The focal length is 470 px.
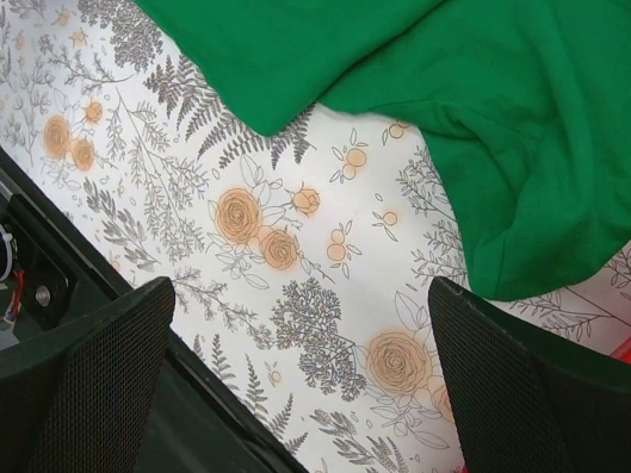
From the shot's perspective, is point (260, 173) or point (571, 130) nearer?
point (571, 130)

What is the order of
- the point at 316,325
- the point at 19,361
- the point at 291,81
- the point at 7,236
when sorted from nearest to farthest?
the point at 19,361, the point at 291,81, the point at 316,325, the point at 7,236

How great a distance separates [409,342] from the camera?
284 millimetres

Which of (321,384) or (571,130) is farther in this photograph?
(321,384)

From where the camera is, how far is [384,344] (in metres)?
0.291

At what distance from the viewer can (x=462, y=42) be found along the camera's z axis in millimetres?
234

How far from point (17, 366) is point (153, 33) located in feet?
1.118

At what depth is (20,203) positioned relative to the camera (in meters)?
0.456

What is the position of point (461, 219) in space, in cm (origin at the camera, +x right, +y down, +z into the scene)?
(8.0, -0.9, 26.0)

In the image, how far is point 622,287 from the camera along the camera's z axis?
23.1 cm

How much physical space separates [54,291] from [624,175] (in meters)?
0.451

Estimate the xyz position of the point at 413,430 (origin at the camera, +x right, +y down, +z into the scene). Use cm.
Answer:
(5.9, 11.8, 28.8)

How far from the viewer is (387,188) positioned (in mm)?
282

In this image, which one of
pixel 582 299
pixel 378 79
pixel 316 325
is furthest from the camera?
pixel 316 325

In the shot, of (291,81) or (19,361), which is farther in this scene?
(291,81)

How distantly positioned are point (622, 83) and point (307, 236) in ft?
0.615

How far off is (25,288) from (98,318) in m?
0.425

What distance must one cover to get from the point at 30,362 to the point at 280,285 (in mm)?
245

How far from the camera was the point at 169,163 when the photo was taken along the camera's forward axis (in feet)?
1.178

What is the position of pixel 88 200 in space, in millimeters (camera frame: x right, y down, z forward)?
(-200, -32, 407)

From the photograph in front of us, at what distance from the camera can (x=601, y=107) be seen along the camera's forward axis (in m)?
0.213

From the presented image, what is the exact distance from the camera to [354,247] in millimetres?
294

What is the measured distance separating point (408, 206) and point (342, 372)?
0.116 meters
